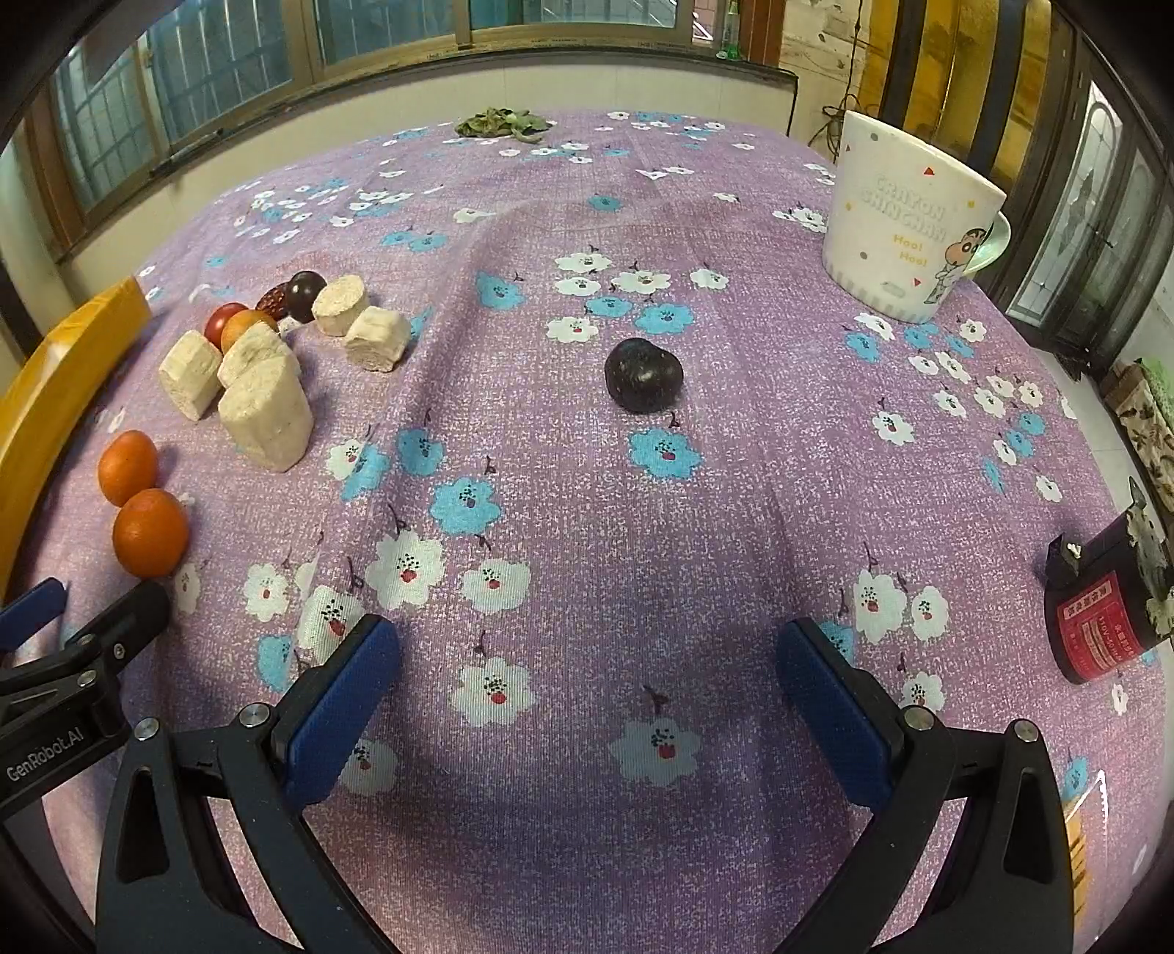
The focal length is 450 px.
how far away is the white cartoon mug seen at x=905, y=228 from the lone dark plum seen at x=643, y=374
166mm
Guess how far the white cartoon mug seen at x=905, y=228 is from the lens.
150mm
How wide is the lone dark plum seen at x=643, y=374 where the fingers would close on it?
27mm
